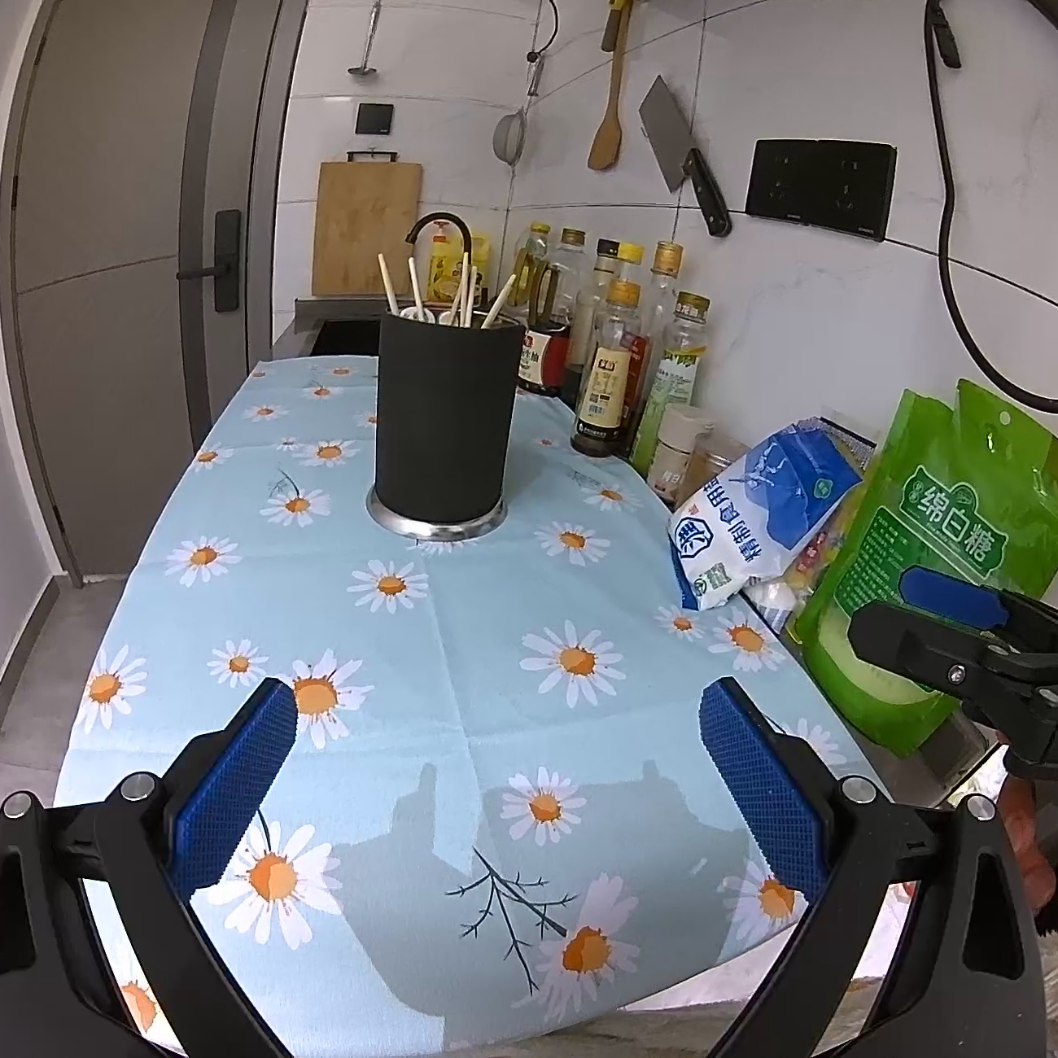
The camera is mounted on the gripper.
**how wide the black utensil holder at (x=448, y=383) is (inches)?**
3.9 inches

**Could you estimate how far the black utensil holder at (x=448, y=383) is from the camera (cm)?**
32.9 centimeters

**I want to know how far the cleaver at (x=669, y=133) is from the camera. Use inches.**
17.8 inches

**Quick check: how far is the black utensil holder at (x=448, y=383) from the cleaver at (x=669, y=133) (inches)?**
19.4 inches

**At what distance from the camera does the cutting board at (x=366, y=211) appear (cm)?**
102.0 centimeters

